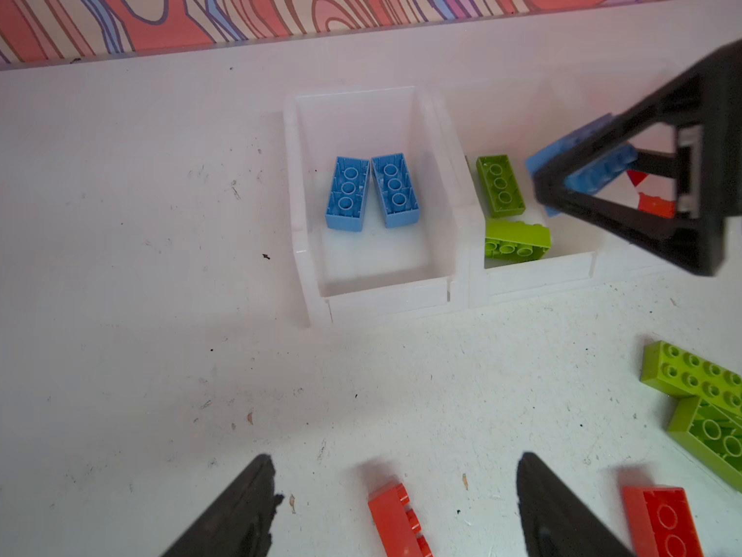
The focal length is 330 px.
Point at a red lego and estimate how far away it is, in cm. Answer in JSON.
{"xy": [397, 523], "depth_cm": 20.0}
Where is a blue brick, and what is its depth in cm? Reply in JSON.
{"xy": [394, 181], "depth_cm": 30.4}
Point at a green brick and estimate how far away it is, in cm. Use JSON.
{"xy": [677, 373], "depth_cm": 25.5}
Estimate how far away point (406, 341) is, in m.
0.275
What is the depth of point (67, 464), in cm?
22.9
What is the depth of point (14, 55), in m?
0.389
